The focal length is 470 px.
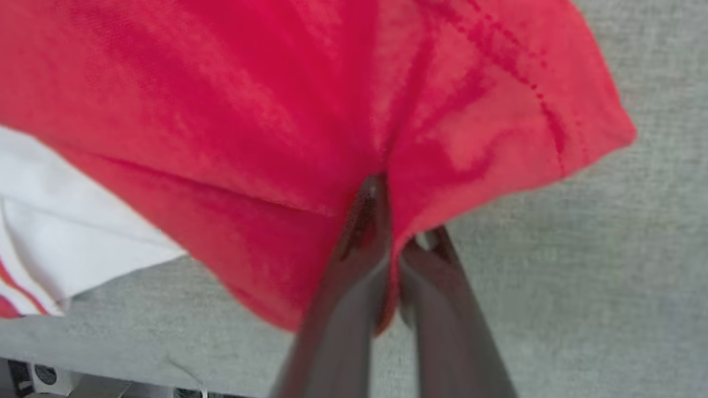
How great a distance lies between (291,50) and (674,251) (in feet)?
0.33

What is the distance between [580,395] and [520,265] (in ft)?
0.16

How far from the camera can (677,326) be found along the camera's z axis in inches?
4.67

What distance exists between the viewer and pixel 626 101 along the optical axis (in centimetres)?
9.6

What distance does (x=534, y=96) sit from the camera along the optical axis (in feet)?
0.31

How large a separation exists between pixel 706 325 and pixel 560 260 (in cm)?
4.2

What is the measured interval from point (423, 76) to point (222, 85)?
44 millimetres

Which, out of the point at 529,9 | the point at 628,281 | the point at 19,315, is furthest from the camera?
the point at 19,315

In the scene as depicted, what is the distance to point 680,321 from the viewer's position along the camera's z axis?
0.12m

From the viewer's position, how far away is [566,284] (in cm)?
11.8

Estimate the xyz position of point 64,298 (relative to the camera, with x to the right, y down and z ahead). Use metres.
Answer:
(-0.087, 0.030, 0.148)

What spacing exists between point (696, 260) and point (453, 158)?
2.62 inches

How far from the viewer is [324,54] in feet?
0.33

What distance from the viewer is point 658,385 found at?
0.13 metres

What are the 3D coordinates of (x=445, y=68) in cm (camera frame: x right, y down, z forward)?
(1.9, -2.7, 9.6)

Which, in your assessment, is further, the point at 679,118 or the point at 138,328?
the point at 138,328

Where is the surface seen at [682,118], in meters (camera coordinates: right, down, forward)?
(0.071, -0.017, 0.096)

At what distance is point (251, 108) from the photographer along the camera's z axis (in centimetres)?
10.5

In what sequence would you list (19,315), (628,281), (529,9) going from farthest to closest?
(19,315), (628,281), (529,9)

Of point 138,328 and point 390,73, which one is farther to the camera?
point 138,328

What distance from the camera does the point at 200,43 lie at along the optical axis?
0.326 feet

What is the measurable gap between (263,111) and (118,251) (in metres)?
0.06

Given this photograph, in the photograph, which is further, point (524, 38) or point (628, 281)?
point (628, 281)
